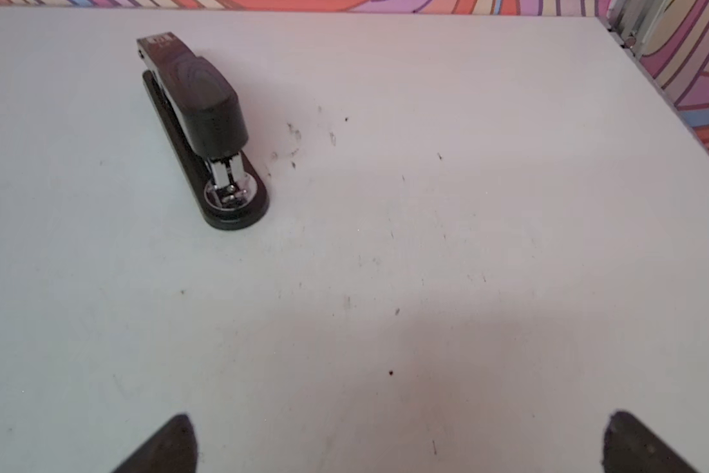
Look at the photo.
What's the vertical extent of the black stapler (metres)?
0.070 metres
